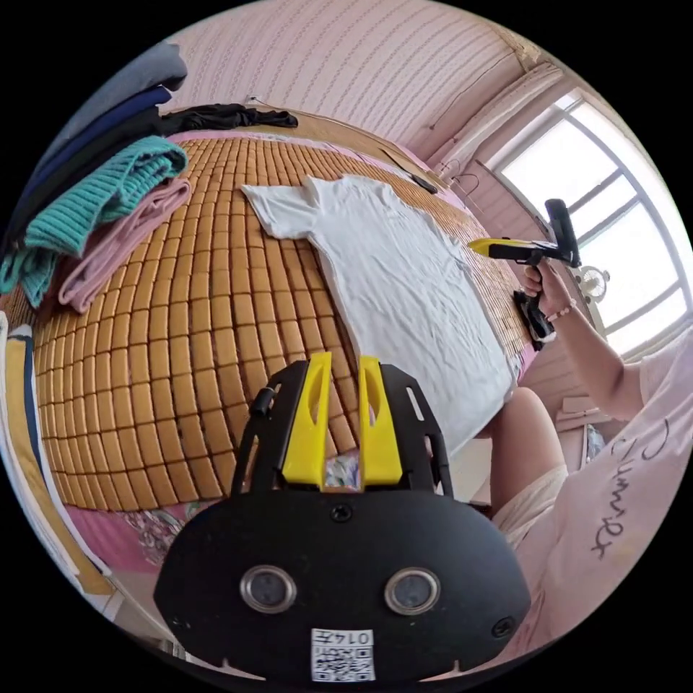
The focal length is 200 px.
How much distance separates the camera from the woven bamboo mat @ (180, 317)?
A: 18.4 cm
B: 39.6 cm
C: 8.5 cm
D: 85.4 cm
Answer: A: 18.4 cm
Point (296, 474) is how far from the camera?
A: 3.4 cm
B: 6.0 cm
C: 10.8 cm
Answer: B: 6.0 cm
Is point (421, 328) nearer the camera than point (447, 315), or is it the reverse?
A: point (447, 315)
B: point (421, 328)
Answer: B: point (421, 328)
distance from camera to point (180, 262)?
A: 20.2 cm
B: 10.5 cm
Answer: A: 20.2 cm
